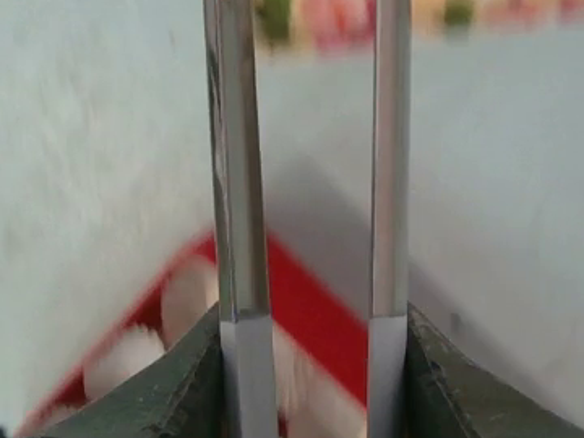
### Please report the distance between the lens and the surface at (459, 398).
8.9 cm

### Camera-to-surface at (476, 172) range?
30.8 cm

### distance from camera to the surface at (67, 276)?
36.5 cm

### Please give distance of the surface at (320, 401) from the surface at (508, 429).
25.5 cm

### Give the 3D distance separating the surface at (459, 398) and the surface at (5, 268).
33.0 cm

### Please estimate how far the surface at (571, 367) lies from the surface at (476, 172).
10.2 cm

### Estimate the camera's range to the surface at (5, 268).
37.2 cm

